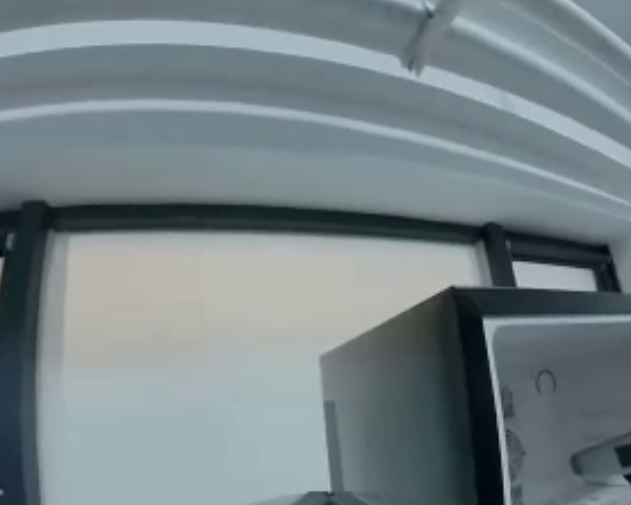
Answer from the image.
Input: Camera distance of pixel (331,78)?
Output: That's 98.0 centimeters.
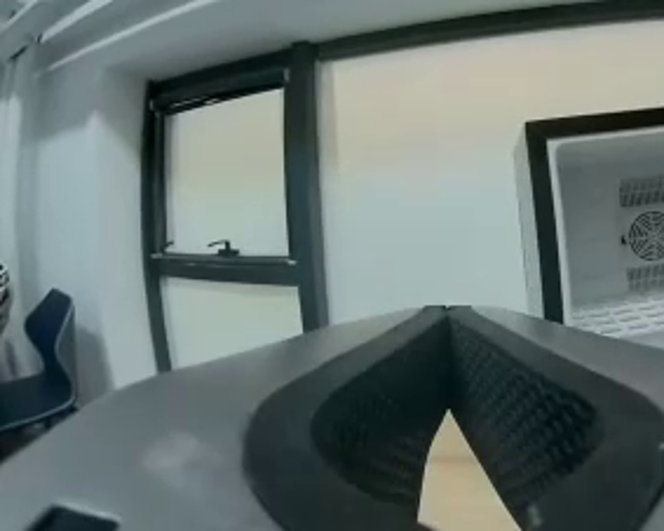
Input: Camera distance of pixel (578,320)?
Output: That's 41.2 centimeters.
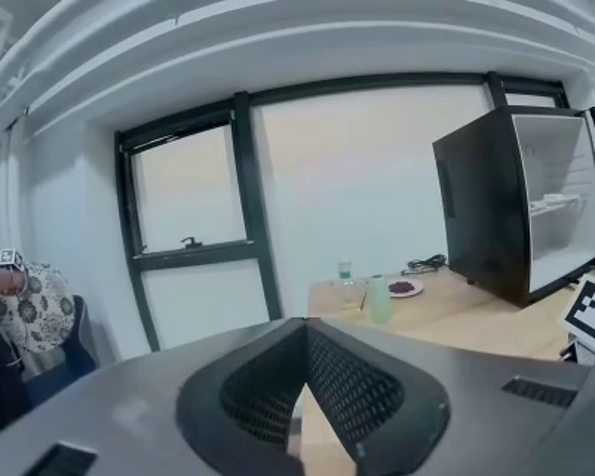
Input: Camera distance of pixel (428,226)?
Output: That's 118.0 centimeters.
